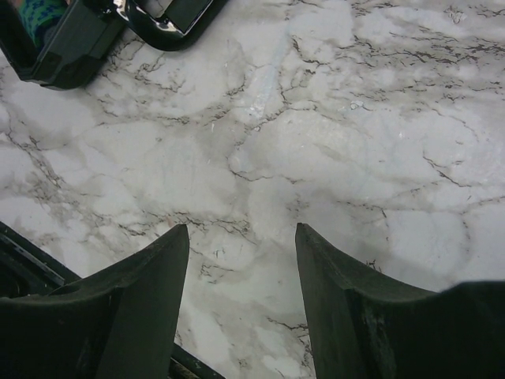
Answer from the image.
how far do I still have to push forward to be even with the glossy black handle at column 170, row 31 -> 5.9 inches.
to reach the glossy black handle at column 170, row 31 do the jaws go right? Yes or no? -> No.
